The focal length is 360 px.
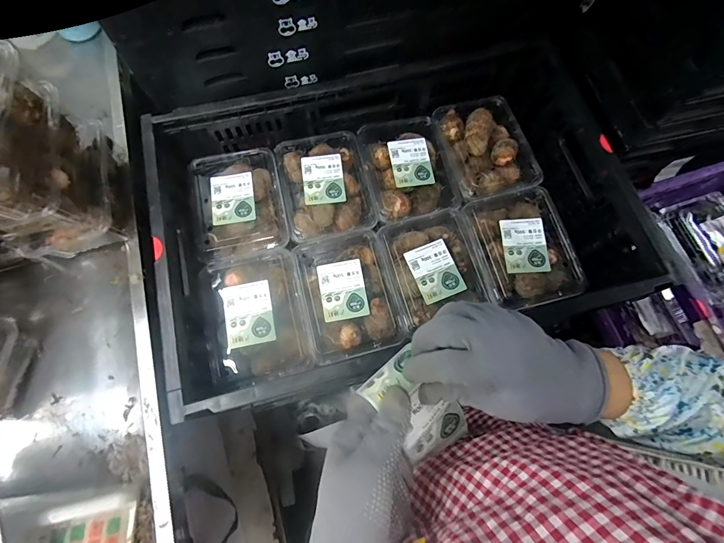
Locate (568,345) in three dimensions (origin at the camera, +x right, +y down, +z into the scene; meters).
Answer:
(0.163, 0.058, 0.283)

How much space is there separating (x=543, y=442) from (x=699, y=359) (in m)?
0.141

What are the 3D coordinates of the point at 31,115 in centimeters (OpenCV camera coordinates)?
(-34.9, -16.5, 37.9)

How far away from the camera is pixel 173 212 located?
19.39 inches

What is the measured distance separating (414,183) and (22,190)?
468 mm

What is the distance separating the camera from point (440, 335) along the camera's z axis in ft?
0.855

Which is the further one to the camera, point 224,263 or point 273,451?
point 273,451

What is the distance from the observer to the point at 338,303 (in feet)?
1.577

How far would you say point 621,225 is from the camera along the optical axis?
18.75 inches

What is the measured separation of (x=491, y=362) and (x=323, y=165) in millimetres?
406

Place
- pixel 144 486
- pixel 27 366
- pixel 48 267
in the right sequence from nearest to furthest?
pixel 144 486
pixel 27 366
pixel 48 267

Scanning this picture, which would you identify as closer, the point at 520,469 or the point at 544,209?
the point at 520,469

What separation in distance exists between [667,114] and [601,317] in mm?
402

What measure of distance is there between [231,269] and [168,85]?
246mm

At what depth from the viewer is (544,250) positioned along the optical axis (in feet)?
1.680

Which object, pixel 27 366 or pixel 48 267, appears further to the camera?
pixel 48 267

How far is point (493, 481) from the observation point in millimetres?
253

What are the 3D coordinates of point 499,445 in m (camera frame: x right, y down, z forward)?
(0.113, 0.143, 0.295)

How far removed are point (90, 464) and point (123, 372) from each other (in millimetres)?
112

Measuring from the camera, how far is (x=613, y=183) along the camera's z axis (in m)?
0.475

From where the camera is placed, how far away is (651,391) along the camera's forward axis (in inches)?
10.30

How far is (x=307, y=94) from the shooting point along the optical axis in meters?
0.504

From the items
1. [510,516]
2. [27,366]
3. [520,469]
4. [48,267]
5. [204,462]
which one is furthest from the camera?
[204,462]
